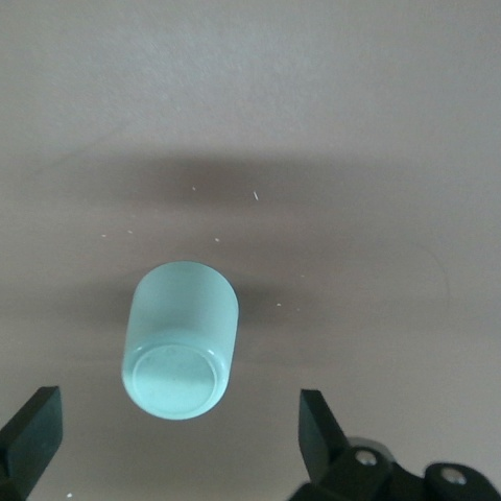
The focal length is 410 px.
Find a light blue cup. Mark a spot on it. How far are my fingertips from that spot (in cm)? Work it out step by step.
Where the fingertips would meet: at (184, 399), depth ≈ 16.4 cm
Light blue cup: at (184, 312), depth ≈ 22.5 cm
Forward = object depth - fingertip depth = 22.5 - 16.4 = 6.1 cm
Right of the fingertips ≈ -0.4 cm
Down from the fingertips ≈ -2.6 cm
Straight-line distance = √(forward² + right² + down²) = √(6.1² + (-0.4)² + (-2.6)²) = 6.6 cm
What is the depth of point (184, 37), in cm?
23.4
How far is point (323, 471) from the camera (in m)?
0.12
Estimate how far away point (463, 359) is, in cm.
30.1
